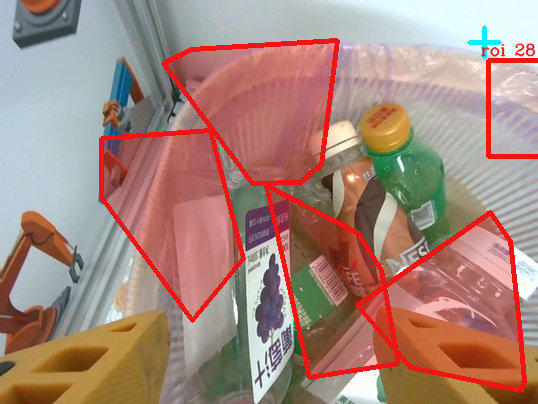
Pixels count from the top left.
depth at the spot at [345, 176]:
208 millimetres
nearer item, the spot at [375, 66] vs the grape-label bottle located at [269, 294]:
the grape-label bottle located at [269, 294]
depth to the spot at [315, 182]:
231 millimetres
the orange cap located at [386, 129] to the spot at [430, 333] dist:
154 millimetres
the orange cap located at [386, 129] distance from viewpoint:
202 millimetres
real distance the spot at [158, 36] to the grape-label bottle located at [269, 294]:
446 millimetres
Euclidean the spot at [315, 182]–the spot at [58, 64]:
290 millimetres
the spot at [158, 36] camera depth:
476 millimetres
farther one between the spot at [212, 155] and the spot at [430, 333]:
the spot at [212, 155]
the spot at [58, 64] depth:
329 millimetres
